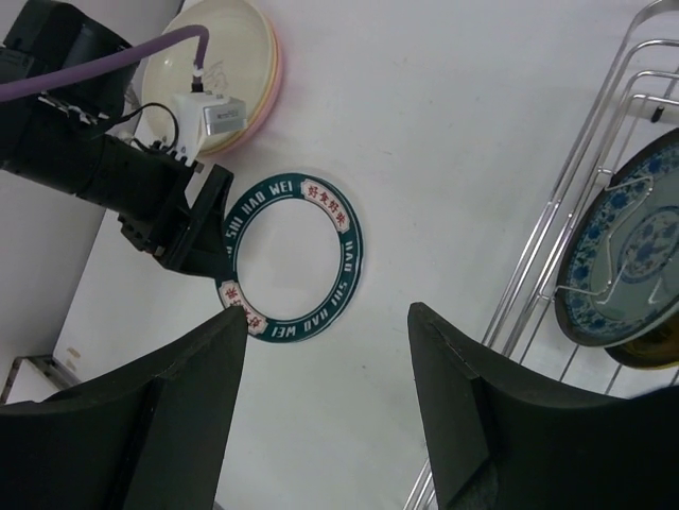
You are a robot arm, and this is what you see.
Which way should the gripper drift, left or right, to steer clear of the blue patterned plate seen at [623, 243]?
=> Left.
To move the blue patterned plate seen at [623, 243] to the centre of the picture, should it be slid left or right?
=> Left.
